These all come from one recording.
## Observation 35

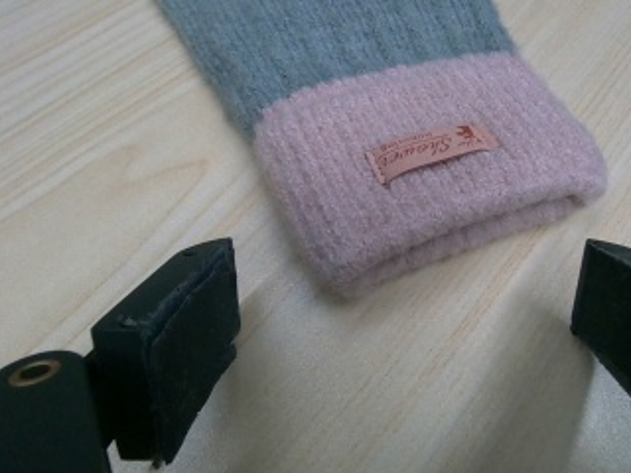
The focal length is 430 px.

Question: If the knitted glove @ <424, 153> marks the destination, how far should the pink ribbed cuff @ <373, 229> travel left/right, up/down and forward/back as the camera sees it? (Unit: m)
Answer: right: 0.013 m, up: 0.019 m, forward: 0.008 m

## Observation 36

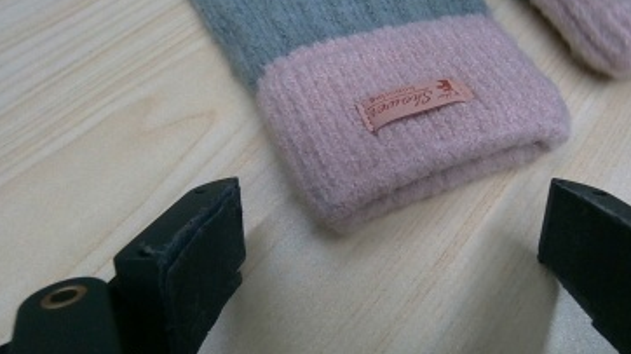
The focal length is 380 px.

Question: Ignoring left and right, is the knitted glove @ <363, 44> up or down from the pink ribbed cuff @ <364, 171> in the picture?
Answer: up

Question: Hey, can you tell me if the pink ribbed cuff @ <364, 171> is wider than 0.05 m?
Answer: yes

